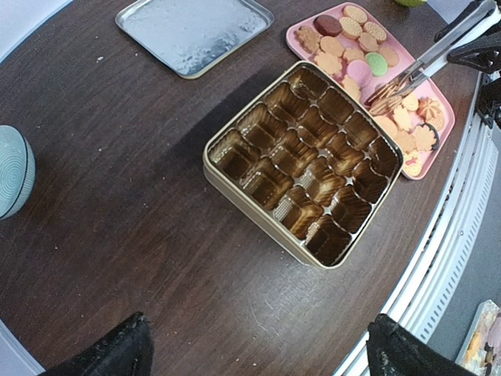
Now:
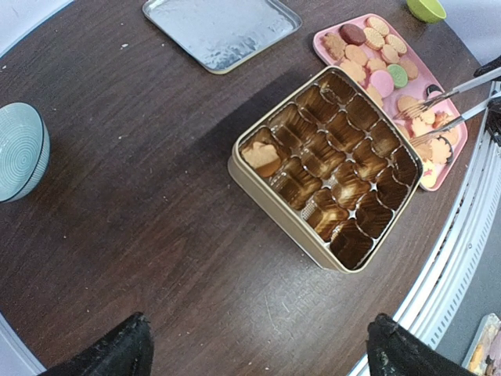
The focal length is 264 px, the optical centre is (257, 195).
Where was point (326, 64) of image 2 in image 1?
[300, 59]
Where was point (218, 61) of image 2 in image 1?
[190, 66]
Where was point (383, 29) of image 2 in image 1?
[360, 17]
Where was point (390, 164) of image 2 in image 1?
[366, 157]
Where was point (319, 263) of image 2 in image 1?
[300, 260]
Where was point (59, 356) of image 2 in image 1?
[59, 359]
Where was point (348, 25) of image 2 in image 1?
[323, 16]
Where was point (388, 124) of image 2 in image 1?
[364, 116]
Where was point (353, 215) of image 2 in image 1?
[328, 212]
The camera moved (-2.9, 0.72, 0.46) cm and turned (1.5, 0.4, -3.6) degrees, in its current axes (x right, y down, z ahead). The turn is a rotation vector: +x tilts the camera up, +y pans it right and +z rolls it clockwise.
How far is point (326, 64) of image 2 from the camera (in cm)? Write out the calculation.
Same point in image 1: (300, 59)
Lens distortion: too large to triangulate
Depth by eye: about 35.3 cm
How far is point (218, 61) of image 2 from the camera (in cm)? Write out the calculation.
Same point in image 1: (190, 66)
Lens distortion: too large to triangulate
Depth by eye: about 31.2 cm
